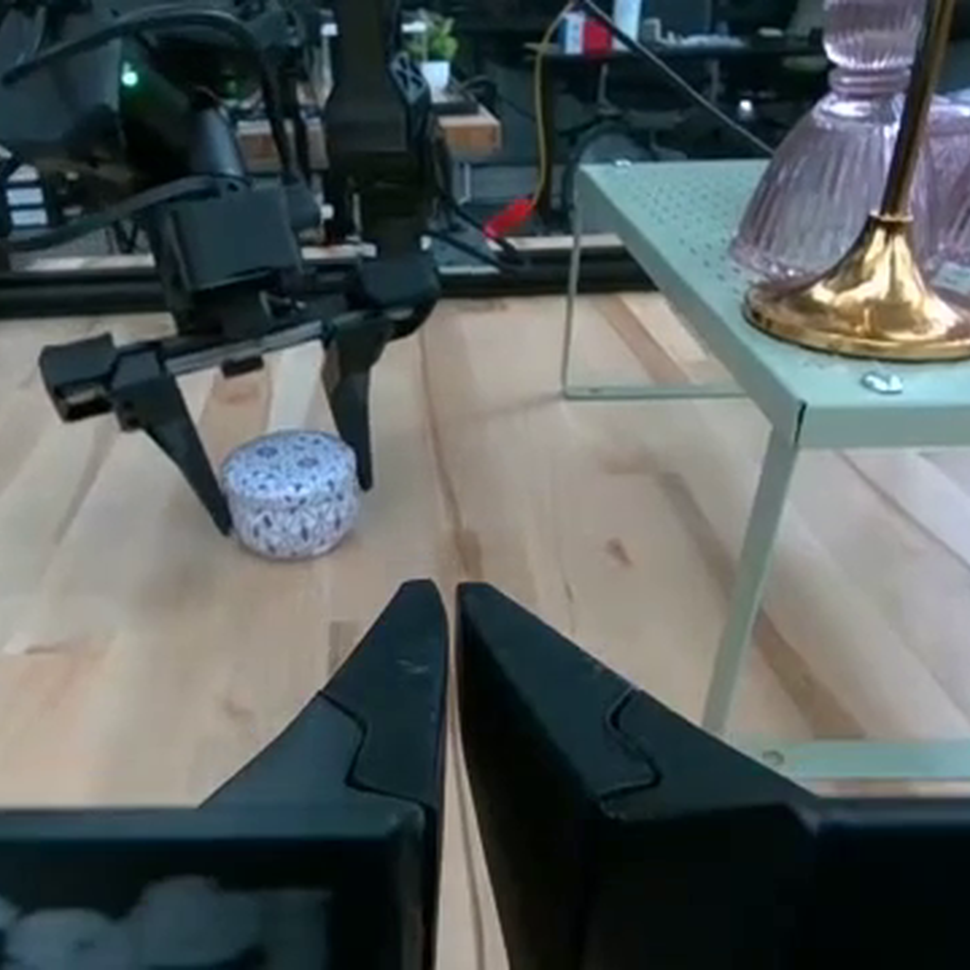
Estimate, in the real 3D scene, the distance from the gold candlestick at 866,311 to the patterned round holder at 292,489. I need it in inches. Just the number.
8.7
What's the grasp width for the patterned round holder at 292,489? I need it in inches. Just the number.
2.2
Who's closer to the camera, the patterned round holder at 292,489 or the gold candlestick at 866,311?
gold candlestick
